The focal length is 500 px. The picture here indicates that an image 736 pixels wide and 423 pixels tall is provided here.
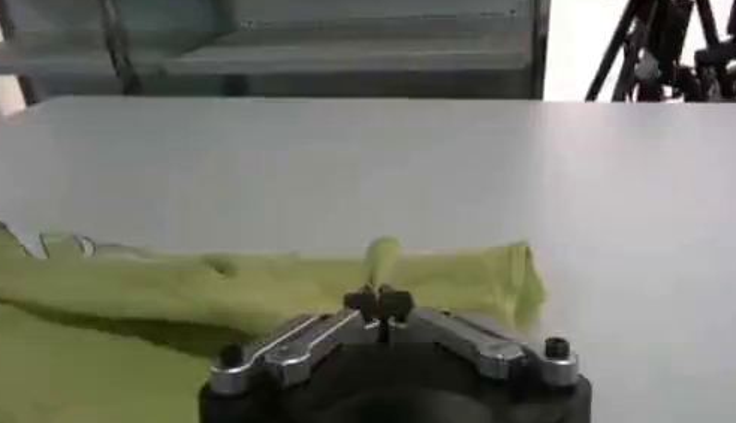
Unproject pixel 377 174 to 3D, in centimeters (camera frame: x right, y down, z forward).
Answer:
(0.9, -3.4, 45.2)

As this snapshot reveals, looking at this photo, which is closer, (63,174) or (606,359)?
(606,359)

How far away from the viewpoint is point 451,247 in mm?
345

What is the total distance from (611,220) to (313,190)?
0.239 m

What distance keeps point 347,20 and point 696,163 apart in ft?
3.894

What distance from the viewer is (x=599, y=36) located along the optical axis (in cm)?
130.1

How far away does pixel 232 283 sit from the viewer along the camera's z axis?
311mm

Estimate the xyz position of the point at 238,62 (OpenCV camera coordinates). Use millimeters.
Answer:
(-318, -366, 1201)

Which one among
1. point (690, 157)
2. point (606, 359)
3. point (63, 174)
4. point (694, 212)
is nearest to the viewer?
point (606, 359)

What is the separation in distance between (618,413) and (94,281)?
31.2 centimetres

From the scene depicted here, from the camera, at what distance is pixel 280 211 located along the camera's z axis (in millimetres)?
412

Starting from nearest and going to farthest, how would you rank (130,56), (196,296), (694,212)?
(196,296) < (694,212) < (130,56)

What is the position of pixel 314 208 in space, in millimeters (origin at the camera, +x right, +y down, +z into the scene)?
(-44, -3, 411)

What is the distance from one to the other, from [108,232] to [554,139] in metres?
0.412

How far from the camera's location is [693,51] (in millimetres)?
1074

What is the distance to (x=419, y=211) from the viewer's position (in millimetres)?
391

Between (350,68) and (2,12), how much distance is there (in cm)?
152.1

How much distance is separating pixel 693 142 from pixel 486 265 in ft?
0.945

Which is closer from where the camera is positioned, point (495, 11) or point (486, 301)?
point (486, 301)

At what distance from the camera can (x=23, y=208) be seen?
462mm

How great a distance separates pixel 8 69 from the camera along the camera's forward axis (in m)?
1.430

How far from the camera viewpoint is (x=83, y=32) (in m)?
1.709

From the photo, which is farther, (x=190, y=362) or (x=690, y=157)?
(x=690, y=157)
